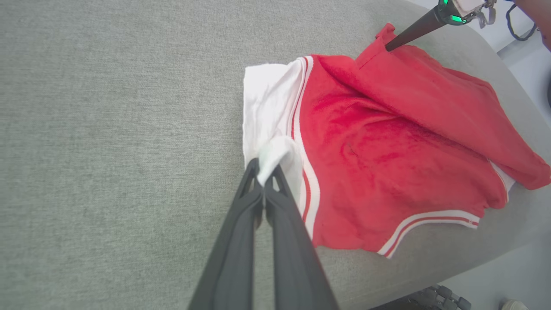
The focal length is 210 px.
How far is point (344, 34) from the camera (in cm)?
27.9
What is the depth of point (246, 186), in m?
0.085
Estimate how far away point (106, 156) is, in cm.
14.7
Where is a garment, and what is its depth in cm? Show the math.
Pixel: (418, 155)
Endpoints: (360, 54), (418, 225)
Span in the image = sqrt((418 - 360)^2 + (225 - 54)^2) = 181 px
True span ≈ 20.6 cm
Depth = focal length * true span / span in the image = 210 * 20.6 / 181 = 23.9 cm
